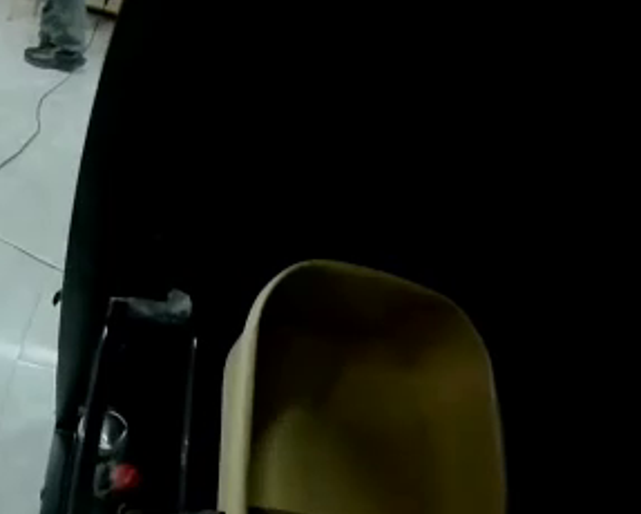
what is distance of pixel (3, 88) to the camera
101.1 cm

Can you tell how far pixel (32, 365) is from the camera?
57.2 cm

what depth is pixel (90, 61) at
147.0 cm

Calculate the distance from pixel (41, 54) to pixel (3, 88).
37.9 cm

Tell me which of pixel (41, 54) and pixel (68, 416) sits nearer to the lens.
pixel (68, 416)

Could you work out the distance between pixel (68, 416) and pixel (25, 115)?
125.4 cm

